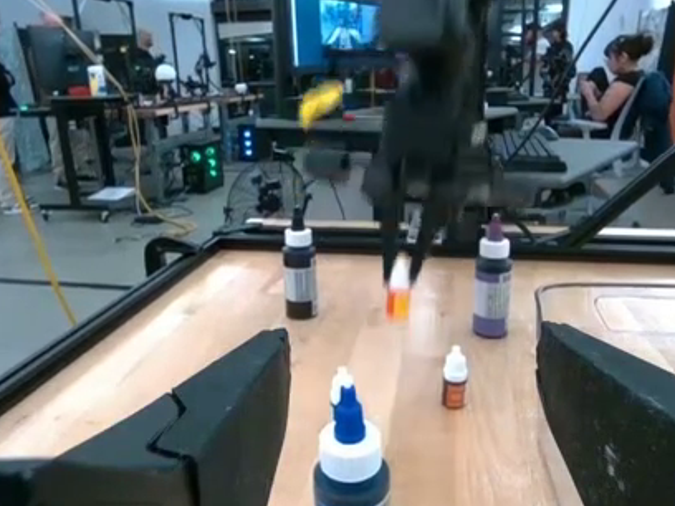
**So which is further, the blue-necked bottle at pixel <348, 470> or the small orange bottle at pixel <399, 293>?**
I think the small orange bottle.

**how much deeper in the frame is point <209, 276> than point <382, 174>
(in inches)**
Roughly 11.4 inches.

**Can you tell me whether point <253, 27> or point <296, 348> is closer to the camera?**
Point <296, 348>, by the look of it.

